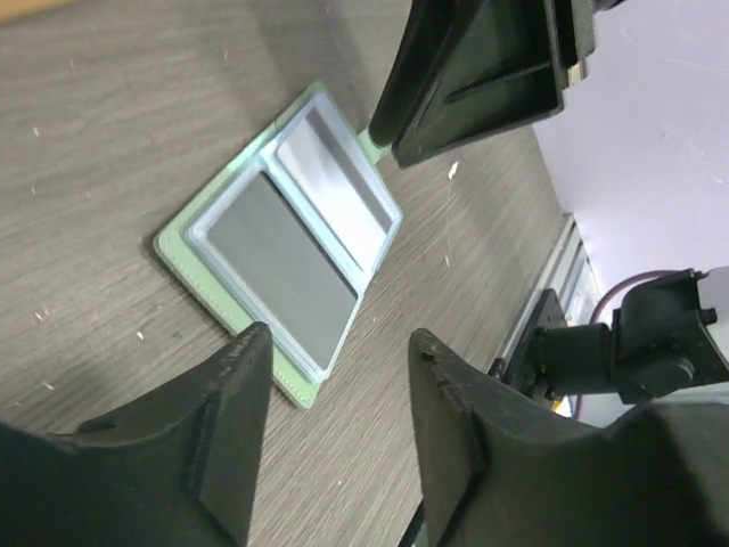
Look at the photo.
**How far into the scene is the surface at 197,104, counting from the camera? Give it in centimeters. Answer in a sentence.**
Looking through the camera, the surface at 197,104 is about 22.1 centimeters away.

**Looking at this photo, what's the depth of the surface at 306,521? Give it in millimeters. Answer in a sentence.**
In camera coordinates, the surface at 306,521 has a depth of 221 millimeters.

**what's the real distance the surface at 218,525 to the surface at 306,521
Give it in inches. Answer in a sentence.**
distance from the surface at 218,525 to the surface at 306,521 is roughly 5.9 inches

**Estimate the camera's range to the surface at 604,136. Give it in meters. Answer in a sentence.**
The depth of the surface at 604,136 is 0.637 meters.

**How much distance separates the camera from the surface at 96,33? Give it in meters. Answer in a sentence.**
The surface at 96,33 lies at roughly 0.188 meters from the camera.

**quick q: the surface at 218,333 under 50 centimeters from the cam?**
Yes

